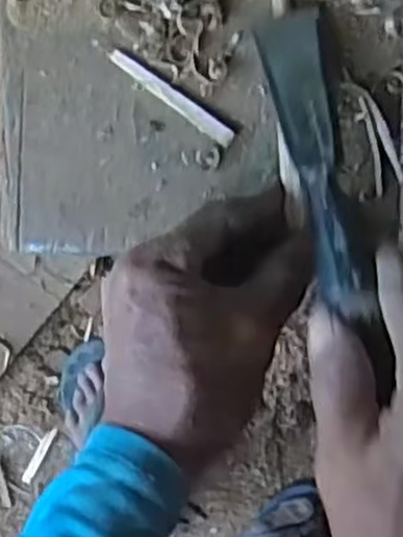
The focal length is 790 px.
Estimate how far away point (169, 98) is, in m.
0.398
